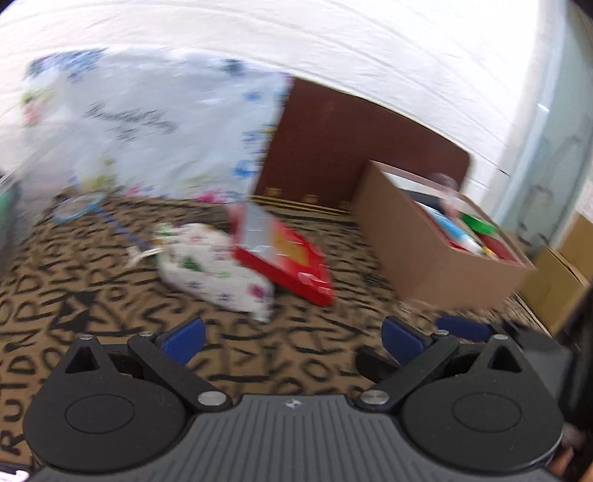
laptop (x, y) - Laptop not found.
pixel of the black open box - No black open box visible.
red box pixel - x=285, y=255
